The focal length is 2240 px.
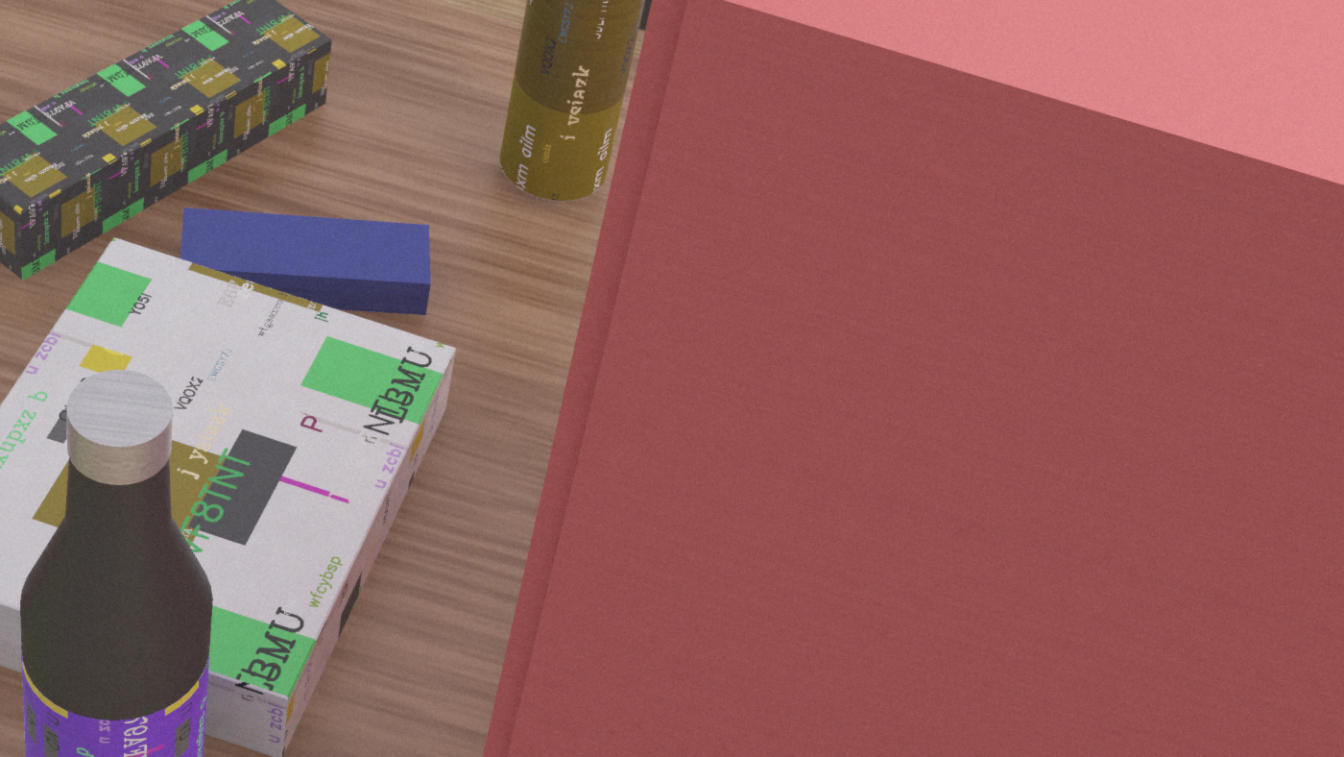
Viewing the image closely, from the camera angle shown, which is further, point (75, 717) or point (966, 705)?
point (75, 717)

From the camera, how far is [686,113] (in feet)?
1.757

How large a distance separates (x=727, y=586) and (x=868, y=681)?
5.4cm

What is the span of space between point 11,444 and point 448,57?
36.3cm

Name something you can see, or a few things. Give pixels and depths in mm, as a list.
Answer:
- bottle (116, 592): 684 mm

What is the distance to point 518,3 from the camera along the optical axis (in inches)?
98.23

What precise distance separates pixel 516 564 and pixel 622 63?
248 millimetres

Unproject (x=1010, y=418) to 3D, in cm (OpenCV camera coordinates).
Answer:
(8.7, 1.0, 58.0)

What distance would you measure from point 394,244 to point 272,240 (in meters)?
0.055

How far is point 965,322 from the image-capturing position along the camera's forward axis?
0.561 metres

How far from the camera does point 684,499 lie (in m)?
0.630

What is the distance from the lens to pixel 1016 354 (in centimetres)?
56.4

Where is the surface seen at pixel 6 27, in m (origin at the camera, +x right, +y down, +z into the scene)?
(-0.327, -0.172, 1.103)

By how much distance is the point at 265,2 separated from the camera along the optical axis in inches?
42.79

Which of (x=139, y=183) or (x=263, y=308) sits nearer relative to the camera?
(x=263, y=308)

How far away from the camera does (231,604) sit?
844 mm

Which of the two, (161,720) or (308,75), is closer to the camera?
(161,720)

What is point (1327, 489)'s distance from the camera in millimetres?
572
